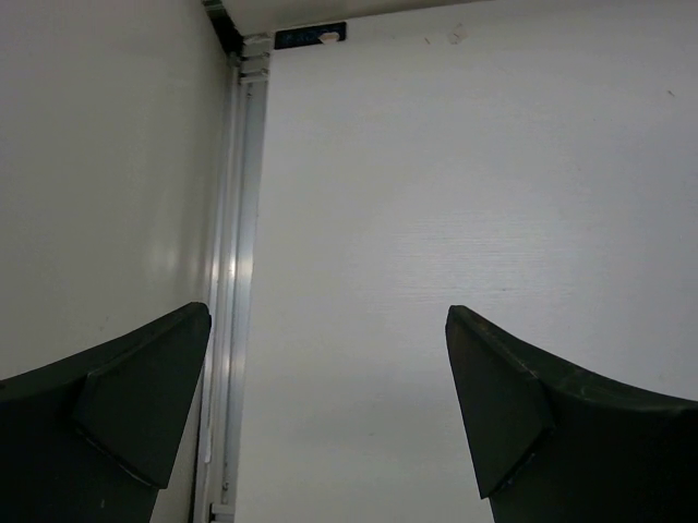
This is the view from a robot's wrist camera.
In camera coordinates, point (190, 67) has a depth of 21.9 inches.
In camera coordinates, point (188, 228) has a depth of 21.4 inches.
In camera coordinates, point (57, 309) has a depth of 13.4 inches.
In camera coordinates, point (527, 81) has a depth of 21.1 inches.
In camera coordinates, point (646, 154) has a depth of 19.0 inches.
